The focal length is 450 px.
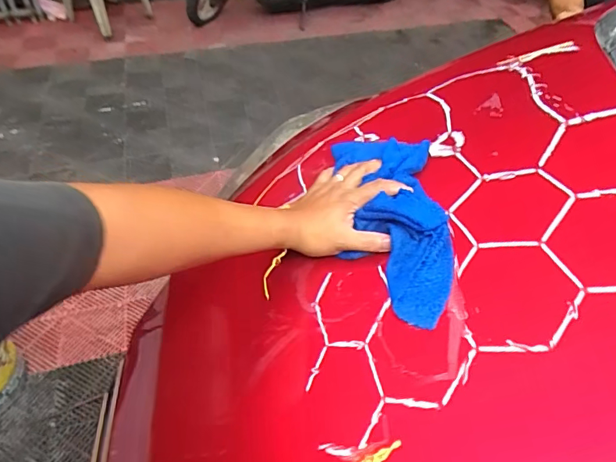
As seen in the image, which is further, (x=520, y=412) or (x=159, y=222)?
(x=520, y=412)

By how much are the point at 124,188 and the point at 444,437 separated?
4.337 feet

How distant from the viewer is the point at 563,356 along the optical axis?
4.673 feet

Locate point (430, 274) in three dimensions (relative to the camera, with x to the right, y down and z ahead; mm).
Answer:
(136, 48, 490)

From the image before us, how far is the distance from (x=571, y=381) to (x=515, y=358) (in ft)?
0.600

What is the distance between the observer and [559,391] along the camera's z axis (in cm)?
136.8

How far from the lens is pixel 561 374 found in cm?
139.6

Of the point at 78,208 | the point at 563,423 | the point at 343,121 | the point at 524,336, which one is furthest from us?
the point at 524,336

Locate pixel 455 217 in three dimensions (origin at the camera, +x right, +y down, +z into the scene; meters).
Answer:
(0.553, -0.052, 1.656)

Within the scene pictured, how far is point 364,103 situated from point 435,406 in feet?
3.538

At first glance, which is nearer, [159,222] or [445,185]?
[159,222]

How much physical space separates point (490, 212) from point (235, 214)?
4.596 ft

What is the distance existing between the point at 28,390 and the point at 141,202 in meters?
1.406

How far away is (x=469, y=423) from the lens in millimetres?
1385

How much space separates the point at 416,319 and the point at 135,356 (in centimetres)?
42.6

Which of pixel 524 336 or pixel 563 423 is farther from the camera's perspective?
pixel 524 336

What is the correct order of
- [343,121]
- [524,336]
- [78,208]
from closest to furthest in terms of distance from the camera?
[78,208] < [343,121] < [524,336]

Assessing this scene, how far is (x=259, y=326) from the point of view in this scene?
0.539m

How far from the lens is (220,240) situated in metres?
0.483

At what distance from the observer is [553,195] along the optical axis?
164.2 centimetres

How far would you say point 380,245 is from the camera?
53.5cm

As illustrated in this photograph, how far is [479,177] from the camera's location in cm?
154.0

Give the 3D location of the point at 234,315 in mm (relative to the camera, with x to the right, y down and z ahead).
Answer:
(-89, 102, 555)
